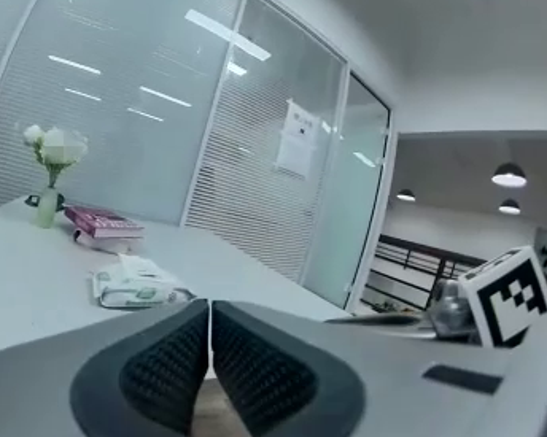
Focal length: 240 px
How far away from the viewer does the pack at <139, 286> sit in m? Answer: 0.38 m
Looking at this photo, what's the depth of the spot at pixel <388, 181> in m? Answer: 2.69 m
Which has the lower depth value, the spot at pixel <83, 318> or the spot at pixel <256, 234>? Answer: The spot at pixel <83, 318>
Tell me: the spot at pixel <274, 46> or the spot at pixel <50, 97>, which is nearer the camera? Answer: The spot at pixel <50, 97>
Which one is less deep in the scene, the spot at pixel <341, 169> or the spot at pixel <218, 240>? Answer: The spot at pixel <218, 240>
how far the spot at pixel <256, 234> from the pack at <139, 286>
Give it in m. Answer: 1.26 m
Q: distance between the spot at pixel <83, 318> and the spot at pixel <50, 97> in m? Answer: 1.09 m
